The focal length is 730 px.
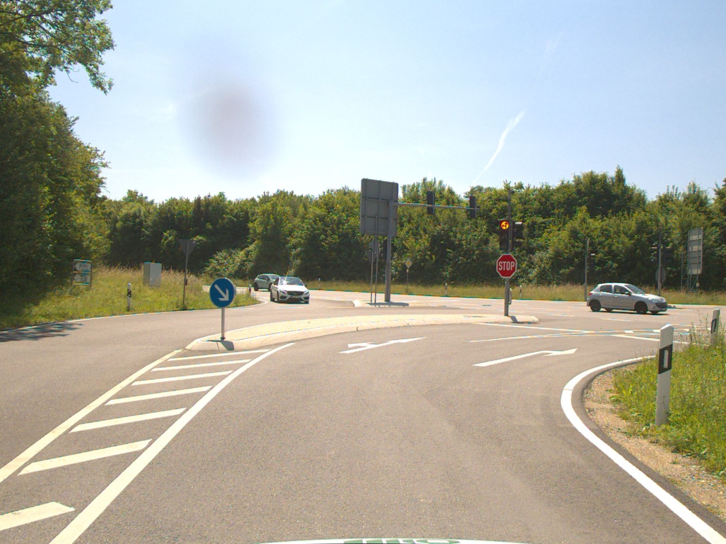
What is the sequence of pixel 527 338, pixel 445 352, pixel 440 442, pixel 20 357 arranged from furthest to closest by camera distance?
1. pixel 527 338
2. pixel 445 352
3. pixel 20 357
4. pixel 440 442

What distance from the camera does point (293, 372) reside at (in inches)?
435

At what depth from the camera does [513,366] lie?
12.3m

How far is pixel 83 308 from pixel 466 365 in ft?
50.7

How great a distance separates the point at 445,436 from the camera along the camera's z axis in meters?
6.75

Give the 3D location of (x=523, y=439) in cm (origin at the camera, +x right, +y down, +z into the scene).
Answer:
(150, 149, 684)

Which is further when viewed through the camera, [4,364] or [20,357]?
[20,357]

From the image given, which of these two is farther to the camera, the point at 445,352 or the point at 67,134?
the point at 67,134

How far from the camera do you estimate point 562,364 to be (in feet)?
42.1

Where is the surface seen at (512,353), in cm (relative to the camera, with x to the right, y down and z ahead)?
(293, 154, 1443)

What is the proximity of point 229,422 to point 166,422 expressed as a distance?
617mm

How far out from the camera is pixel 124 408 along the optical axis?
7.87 m

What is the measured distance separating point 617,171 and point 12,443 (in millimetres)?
78553

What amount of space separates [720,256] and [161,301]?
2099 inches

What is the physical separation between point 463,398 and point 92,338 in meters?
10.5

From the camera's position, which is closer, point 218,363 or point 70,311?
point 218,363

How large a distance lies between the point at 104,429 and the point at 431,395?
3972 mm

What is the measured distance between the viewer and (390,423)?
7300 millimetres

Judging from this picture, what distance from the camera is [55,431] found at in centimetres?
673

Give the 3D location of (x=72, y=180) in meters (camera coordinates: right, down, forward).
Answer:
(-12.51, -3.75, 31.50)

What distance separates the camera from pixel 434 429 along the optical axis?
7.07 metres

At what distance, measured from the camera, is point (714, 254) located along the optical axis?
68.2m

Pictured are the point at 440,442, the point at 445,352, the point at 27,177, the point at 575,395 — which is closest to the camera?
the point at 440,442
